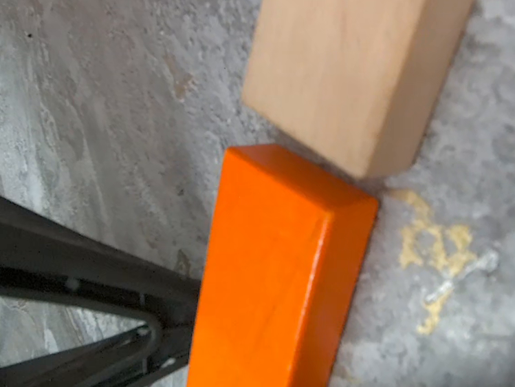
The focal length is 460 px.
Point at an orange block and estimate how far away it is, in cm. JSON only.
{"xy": [290, 226], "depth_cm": 7.5}
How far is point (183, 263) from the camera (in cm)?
12.7
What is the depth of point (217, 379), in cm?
9.2
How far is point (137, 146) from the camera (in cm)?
13.6
